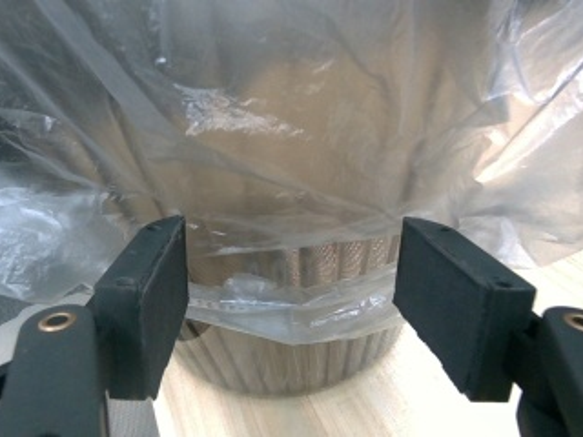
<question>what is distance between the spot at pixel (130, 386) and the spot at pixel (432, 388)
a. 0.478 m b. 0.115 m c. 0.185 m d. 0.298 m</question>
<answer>c</answer>
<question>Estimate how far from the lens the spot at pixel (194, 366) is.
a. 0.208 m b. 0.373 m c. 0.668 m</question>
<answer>a</answer>
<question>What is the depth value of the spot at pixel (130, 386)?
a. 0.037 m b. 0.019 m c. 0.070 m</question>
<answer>c</answer>
